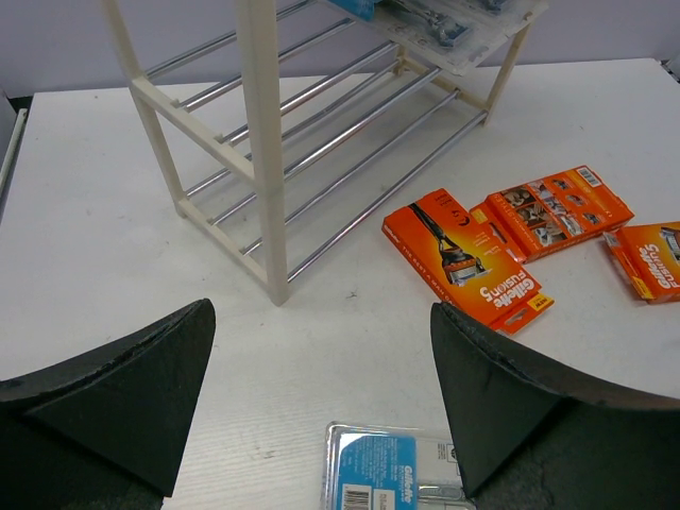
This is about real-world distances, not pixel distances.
Give me the direct distance from the spot at pixel 576,451 to the spot at pixel 470,265. No need to be exact.
They're about 0.44 meters apart.
Quick one: depth of the spot at pixel 470,265? No need to be exact.
Approximately 0.48 meters.
What's the distance from my viewpoint to the spot at pixel 472,445? No need to be exact.
The depth is 0.11 meters.
